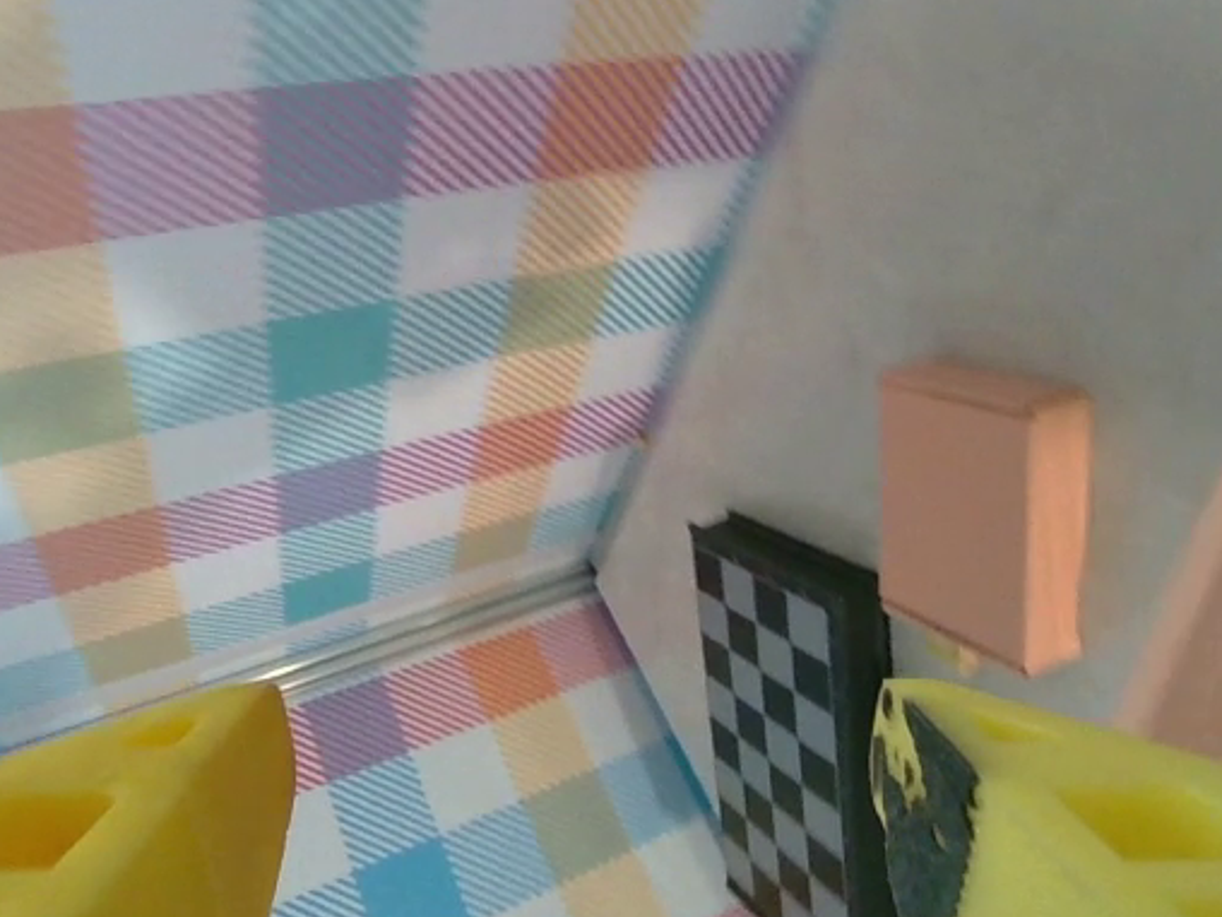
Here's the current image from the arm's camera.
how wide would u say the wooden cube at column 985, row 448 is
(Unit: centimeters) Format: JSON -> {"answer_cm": 10.8}
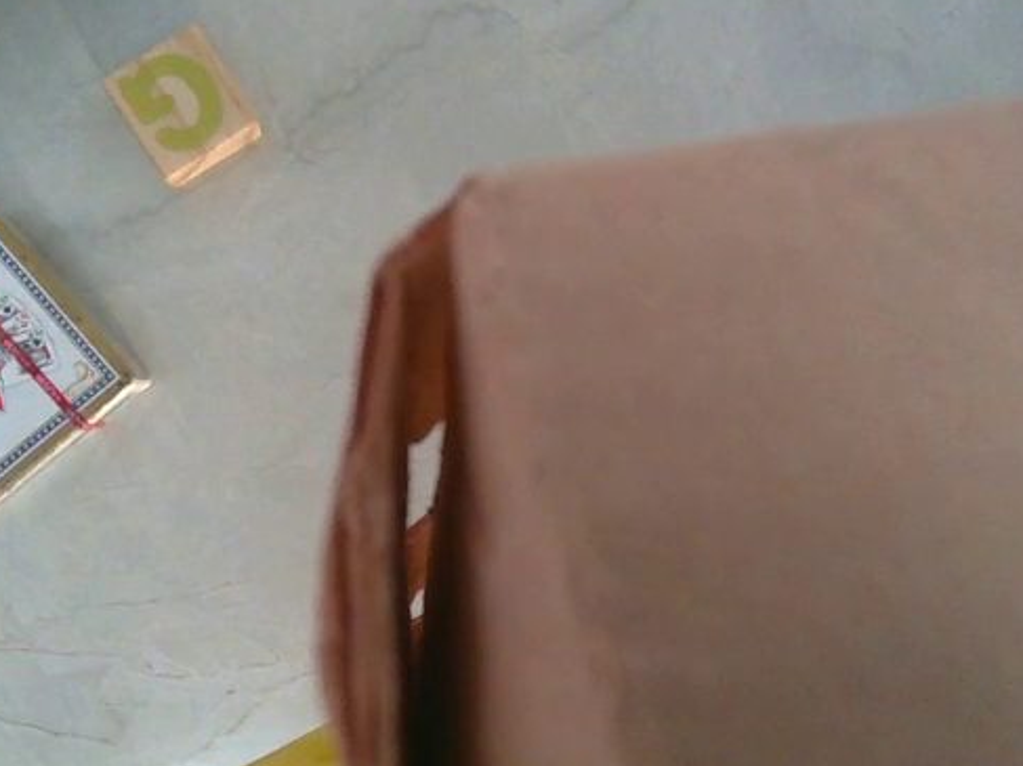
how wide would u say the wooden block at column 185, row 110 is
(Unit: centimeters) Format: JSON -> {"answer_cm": 2.9}
